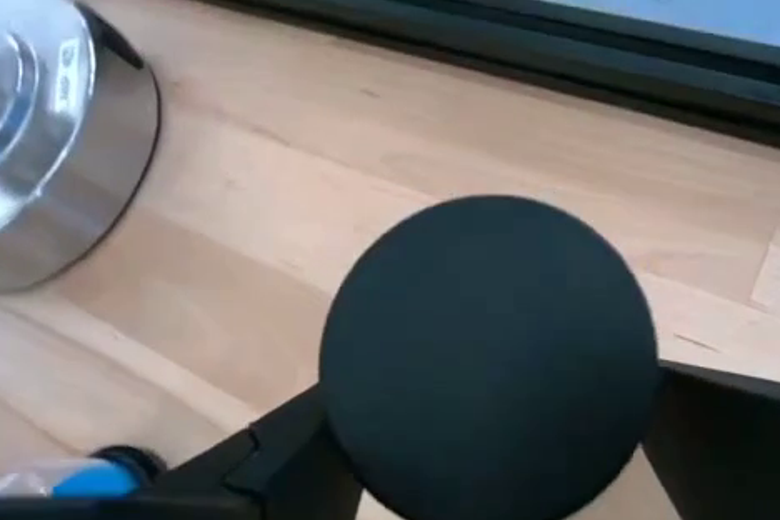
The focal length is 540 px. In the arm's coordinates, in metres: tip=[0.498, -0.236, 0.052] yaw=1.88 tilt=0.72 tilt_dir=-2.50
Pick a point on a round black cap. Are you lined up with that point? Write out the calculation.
Round black cap: pixel (485, 385)
Going straight down, the gripper lands at: (510, 383)
Error right in the picture: about 0.004 m
Error up in the picture: about -0.005 m
Picture right, in the arm's axes = (cos(yaw), sin(yaw)) = (cos(1.88), sin(1.88)) = (-0.304, 0.953)
Picture up, in the arm's axes = (-sin(yaw), cos(yaw)) = (-0.953, -0.304)
Move = error right * picture right + error up * picture up = 0.004 * (-0.304, 0.953) + (-0.005) * (-0.953, -0.304) = (0.004, 0.005) m
Target = tip + move = (0.498, -0.236) + (0.004, 0.005) = (0.502, -0.231) m
Length of the move = sqrt(0.004^2 + 0.005^2) = 0.006 m
Lined up (within 0.02 m)? 0.006 < 0.02, so yes
